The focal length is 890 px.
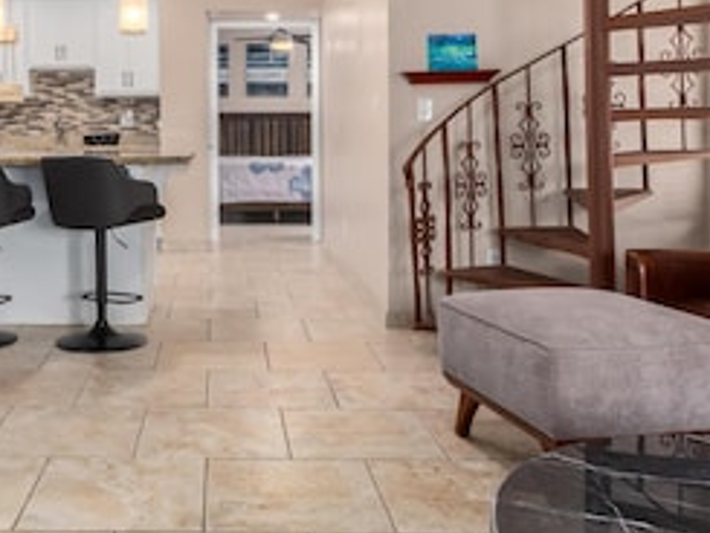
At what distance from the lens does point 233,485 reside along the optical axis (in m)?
2.80

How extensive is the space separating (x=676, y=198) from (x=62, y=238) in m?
3.29

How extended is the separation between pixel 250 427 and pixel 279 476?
1.51ft

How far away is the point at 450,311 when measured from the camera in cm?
328

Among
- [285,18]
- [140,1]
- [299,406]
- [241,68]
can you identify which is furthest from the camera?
[241,68]

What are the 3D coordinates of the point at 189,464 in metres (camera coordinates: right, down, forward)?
(-0.55, 0.63, 2.95)

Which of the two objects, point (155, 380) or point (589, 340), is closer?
point (589, 340)

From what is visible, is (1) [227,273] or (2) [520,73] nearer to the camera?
(2) [520,73]

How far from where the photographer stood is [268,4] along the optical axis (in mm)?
7814

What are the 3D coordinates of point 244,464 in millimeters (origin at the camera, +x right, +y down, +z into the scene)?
(-372, 624, 2969)

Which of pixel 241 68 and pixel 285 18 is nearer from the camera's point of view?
pixel 285 18

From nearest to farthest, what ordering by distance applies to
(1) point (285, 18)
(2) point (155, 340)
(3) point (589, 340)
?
(3) point (589, 340)
(2) point (155, 340)
(1) point (285, 18)

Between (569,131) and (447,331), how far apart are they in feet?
6.37

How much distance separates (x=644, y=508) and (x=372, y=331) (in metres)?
3.33

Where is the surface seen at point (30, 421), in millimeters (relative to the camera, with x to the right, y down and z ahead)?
(-1214, 574, 3271)

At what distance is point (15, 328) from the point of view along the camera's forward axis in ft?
15.4

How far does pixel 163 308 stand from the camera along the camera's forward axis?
5.34 m

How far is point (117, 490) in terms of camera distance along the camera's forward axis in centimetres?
271

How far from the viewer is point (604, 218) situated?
13.2 ft

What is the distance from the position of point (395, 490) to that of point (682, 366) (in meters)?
0.91

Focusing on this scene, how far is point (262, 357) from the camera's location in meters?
4.31

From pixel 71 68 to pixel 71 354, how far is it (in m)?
5.10

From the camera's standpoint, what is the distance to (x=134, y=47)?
8.39 m
